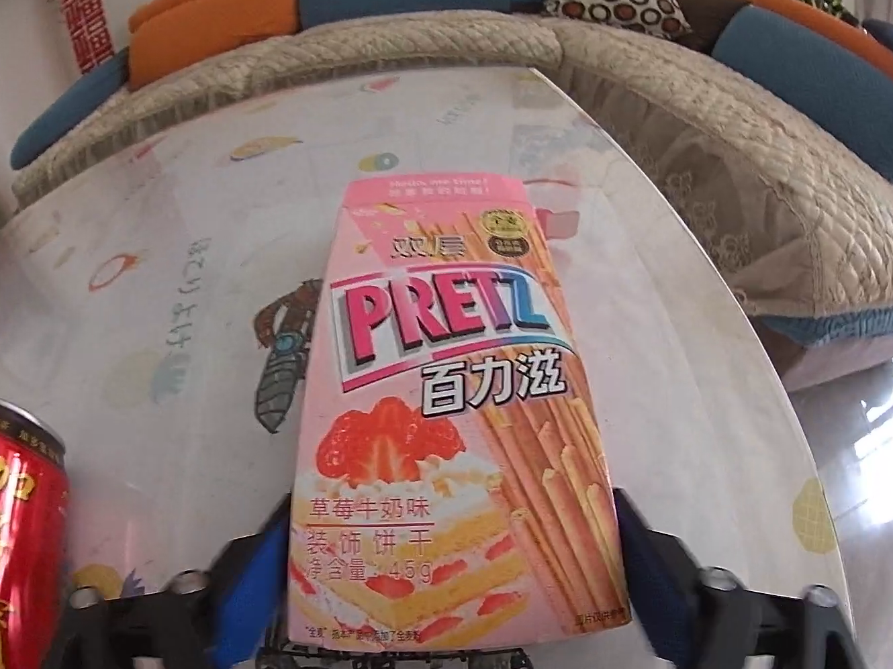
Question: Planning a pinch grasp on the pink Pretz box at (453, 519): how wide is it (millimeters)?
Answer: 79 millimeters.

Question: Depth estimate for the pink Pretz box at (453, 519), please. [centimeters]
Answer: 9.4 centimeters.

